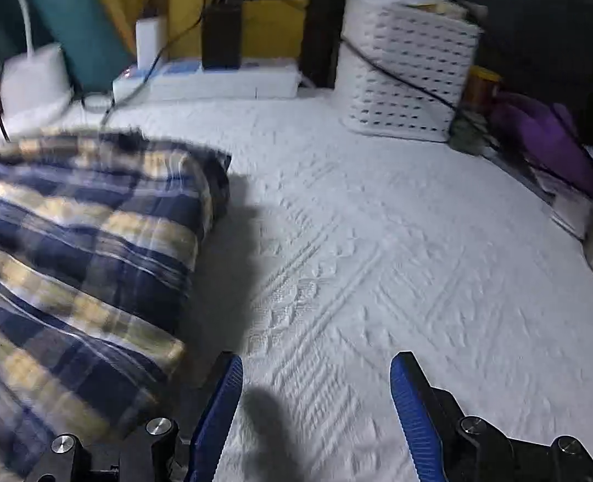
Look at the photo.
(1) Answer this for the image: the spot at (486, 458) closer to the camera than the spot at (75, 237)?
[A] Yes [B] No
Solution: [A]
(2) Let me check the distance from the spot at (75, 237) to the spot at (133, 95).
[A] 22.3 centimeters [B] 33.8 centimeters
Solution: [A]
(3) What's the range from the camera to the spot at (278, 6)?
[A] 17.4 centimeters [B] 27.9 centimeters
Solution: [B]
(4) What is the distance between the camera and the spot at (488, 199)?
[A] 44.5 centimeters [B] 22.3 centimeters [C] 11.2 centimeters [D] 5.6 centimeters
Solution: [B]
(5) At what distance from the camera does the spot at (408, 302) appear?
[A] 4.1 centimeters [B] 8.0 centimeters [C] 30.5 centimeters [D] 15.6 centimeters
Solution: [D]
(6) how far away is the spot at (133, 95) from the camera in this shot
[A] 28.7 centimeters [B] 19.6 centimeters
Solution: [A]
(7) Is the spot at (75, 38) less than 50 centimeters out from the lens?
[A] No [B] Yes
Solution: [B]
